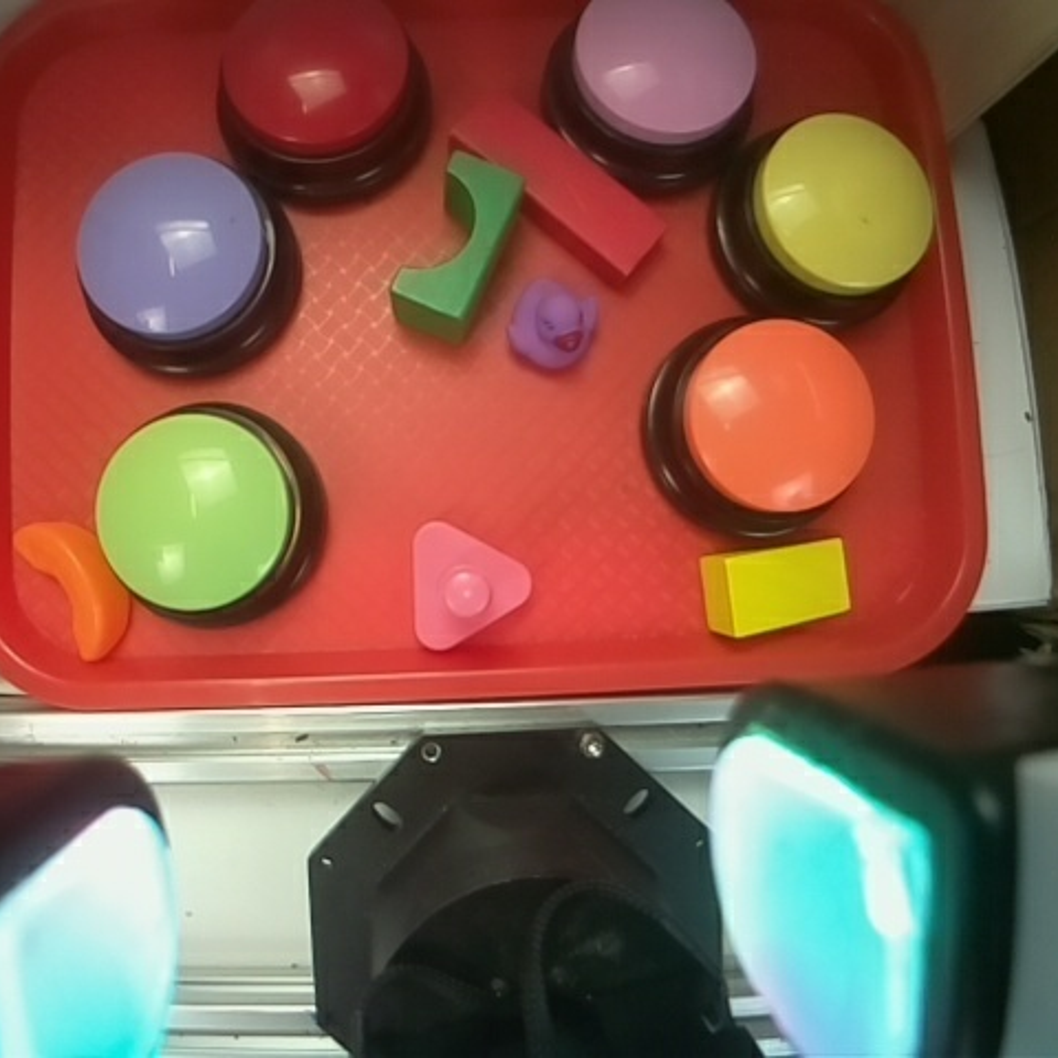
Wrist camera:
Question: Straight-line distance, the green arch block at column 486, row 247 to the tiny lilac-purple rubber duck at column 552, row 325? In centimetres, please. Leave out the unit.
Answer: 3.8

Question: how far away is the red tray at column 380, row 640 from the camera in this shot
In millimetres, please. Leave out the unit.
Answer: 299

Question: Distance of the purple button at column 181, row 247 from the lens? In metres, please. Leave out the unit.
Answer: 0.273

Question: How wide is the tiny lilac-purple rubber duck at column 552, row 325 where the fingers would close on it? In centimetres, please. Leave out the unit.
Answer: 3.2

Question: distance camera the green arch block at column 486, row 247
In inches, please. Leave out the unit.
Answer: 10.8

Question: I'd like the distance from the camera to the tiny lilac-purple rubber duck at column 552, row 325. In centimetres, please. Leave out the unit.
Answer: 27.9

